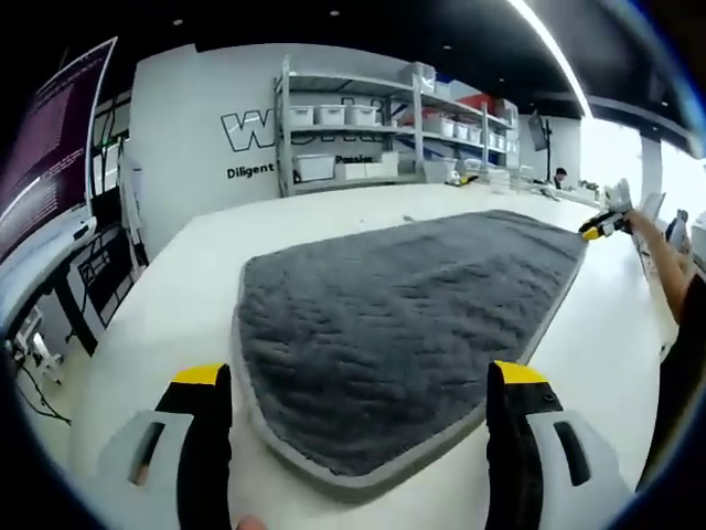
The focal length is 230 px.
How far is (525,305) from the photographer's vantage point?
7.63 inches

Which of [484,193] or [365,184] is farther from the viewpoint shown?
[365,184]

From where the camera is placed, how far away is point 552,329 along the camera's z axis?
0.163 metres

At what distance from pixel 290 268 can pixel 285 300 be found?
0.074m

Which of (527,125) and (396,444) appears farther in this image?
(527,125)

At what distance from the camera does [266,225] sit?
0.533 meters

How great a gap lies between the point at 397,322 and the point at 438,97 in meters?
3.260

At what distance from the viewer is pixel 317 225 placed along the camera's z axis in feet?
1.640

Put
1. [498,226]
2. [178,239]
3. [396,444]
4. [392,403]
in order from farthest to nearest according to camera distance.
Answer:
[178,239], [498,226], [392,403], [396,444]

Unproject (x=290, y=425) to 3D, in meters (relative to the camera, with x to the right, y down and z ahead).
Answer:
(-0.038, 0.090, 0.105)

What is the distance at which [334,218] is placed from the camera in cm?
55.8

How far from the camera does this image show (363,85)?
2070mm

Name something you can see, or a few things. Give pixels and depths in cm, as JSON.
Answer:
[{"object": "white tabletop", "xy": [166, 320], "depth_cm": 19.4}]

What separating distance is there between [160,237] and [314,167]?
6.131 feet

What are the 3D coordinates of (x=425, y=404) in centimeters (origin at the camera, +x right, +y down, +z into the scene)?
(4.0, 8.3, 11.7)

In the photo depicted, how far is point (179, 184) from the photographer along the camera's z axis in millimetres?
1810

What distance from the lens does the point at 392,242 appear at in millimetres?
368

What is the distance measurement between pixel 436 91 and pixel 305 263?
329.4cm
